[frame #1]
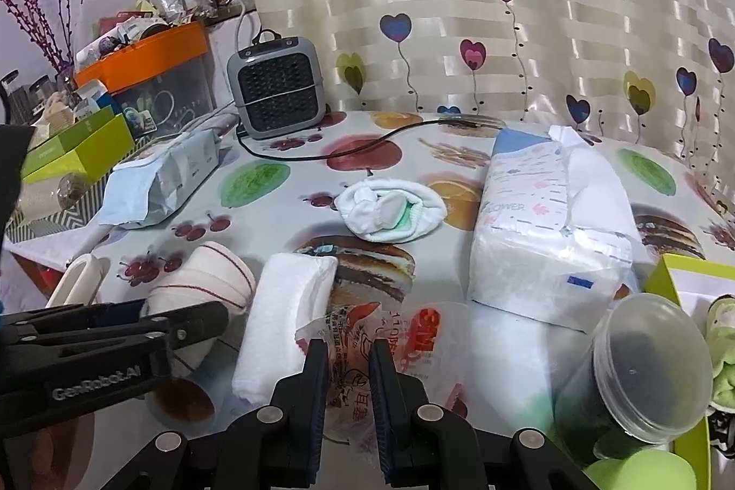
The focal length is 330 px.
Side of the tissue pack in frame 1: left.
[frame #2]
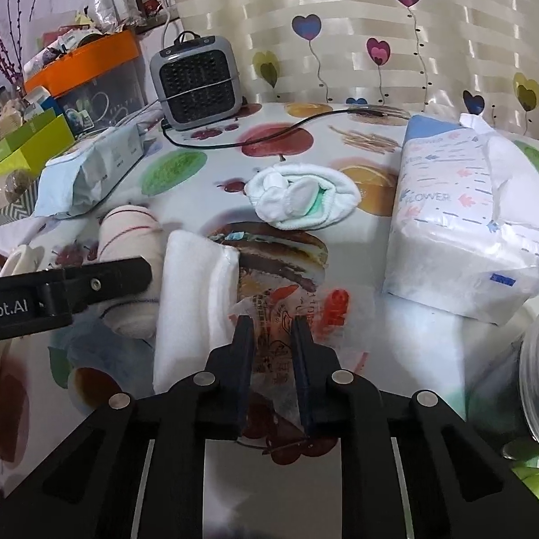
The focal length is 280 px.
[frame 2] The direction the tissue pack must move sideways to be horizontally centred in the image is left.
